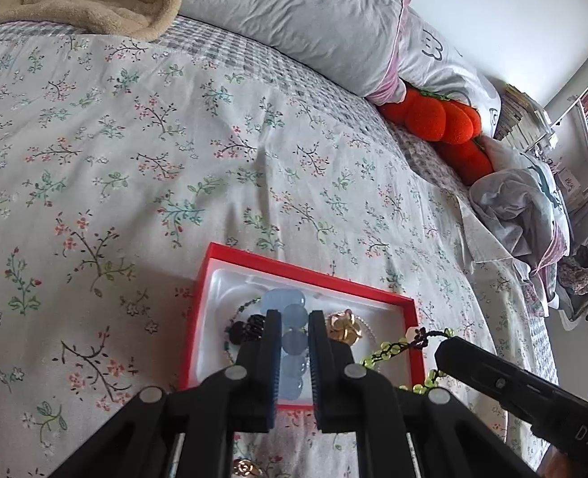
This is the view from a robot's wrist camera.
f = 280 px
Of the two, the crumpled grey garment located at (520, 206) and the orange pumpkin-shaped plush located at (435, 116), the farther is the orange pumpkin-shaped plush.
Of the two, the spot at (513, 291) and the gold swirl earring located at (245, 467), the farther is the spot at (513, 291).
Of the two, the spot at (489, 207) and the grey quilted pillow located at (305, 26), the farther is the spot at (489, 207).
